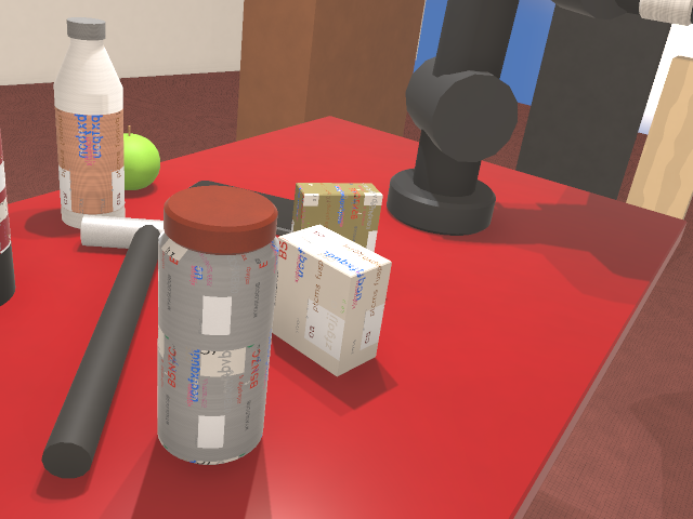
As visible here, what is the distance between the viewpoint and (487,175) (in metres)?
0.915

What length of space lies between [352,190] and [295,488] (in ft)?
0.844

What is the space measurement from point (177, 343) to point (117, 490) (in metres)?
0.087

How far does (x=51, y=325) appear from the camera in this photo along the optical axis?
0.491m

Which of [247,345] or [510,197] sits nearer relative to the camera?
[247,345]

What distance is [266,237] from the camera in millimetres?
340

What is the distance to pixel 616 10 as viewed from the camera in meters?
0.860

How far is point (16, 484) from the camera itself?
0.361 m

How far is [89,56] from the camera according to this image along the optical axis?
0.578 m

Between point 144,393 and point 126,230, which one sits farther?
point 126,230

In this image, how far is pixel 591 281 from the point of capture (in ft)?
2.183

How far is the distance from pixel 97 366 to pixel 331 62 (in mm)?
1626

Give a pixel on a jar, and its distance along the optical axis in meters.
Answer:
(214, 321), 0.342 meters

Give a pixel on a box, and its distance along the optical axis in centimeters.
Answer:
(329, 297), 46.3 centimeters

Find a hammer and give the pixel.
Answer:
(104, 344)

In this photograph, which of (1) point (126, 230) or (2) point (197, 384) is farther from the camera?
(1) point (126, 230)

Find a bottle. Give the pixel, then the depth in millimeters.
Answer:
(89, 127), 592 millimeters

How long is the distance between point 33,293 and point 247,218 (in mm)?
271

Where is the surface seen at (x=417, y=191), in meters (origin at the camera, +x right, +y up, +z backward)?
(0.073, 0.070, -0.725)

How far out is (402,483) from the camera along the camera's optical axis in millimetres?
396

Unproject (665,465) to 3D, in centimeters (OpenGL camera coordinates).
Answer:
(73.0, -47.2, -160.9)
